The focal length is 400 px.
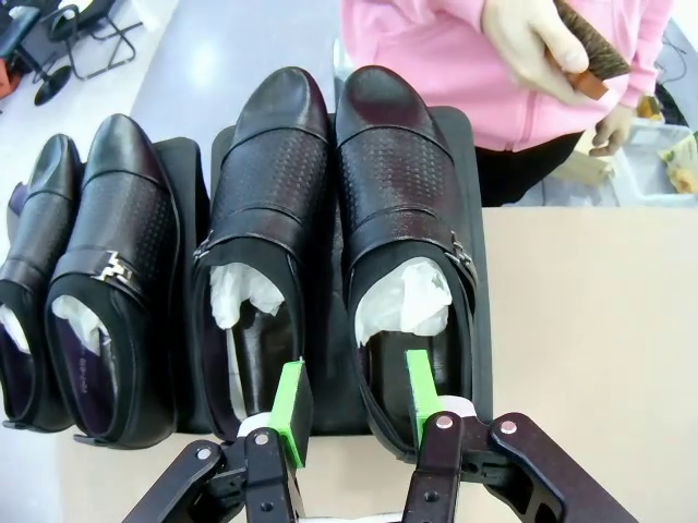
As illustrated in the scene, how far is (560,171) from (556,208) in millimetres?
1151

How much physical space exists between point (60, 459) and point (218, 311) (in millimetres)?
362

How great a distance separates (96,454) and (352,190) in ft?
1.323

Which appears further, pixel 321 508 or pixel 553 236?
pixel 553 236

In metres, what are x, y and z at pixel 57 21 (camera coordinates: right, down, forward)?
(-1.731, -1.445, 1.501)

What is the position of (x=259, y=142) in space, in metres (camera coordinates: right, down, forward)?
(-0.065, -0.086, 0.258)

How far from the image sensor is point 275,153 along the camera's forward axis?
0.821 feet

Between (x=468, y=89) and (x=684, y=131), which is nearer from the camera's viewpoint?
(x=468, y=89)

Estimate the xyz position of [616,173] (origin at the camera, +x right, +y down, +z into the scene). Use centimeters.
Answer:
(102.1, -36.5, 126.9)

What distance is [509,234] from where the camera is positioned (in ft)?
1.259

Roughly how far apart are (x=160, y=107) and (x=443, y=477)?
207.7cm

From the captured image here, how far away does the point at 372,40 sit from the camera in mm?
416

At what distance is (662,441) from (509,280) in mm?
254

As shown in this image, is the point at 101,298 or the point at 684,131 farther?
the point at 684,131

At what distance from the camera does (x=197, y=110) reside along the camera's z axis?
166.1cm

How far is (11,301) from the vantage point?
0.216m

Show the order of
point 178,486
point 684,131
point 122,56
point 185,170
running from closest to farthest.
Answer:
point 178,486 < point 185,170 < point 684,131 < point 122,56

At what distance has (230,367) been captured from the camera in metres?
0.259

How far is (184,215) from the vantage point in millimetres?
299

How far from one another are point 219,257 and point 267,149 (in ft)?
0.296

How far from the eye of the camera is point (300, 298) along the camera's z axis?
0.689 ft

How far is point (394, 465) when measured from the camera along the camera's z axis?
1.069 feet

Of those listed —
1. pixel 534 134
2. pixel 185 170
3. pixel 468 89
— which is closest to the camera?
pixel 185 170
